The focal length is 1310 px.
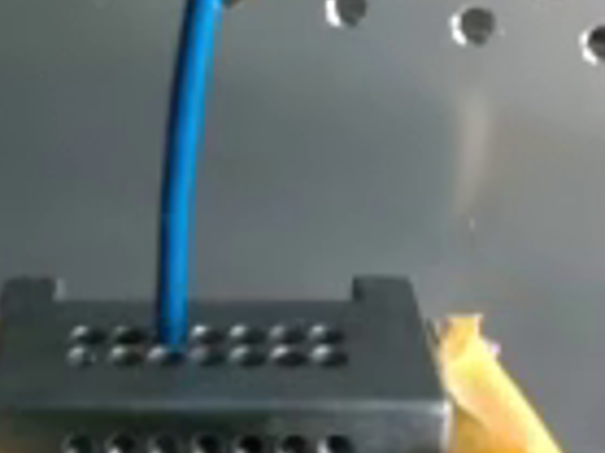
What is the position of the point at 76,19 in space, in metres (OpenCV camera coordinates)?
(-0.038, -0.035, 0.216)

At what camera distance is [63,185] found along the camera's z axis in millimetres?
224

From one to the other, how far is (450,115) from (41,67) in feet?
0.225

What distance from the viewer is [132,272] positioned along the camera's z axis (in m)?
0.227

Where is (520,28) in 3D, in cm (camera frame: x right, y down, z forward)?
(3.4, -3.1, 20.9)

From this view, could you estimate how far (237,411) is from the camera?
109 mm

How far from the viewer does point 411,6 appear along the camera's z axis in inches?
8.27

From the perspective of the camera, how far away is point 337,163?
218mm

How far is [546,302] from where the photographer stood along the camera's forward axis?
0.221 meters

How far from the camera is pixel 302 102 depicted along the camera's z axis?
0.216 m

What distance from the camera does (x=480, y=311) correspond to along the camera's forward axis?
22.3cm

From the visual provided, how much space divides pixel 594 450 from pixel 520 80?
0.064 meters

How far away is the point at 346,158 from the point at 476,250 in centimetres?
2.6

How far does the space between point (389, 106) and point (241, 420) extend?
0.372ft

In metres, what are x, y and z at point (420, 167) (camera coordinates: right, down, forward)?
(0.019, -0.010, 0.217)

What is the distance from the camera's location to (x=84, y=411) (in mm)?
108

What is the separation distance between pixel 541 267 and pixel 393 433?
4.49 inches
